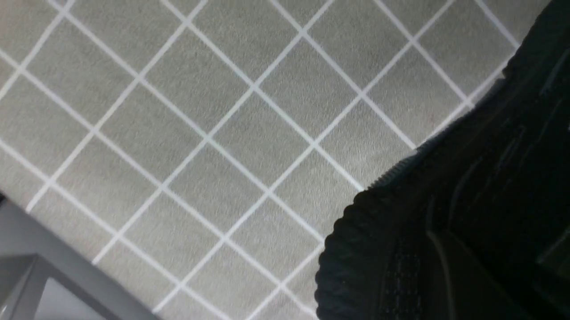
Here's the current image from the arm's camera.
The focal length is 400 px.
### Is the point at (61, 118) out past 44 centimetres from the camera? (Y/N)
N

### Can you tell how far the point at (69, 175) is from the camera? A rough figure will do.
23 centimetres

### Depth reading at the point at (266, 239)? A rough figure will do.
25 centimetres

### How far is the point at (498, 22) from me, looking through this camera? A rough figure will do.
23 centimetres

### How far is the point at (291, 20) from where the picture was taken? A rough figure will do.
22 centimetres

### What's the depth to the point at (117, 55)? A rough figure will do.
22 centimetres

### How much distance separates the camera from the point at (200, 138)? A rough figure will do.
23 centimetres

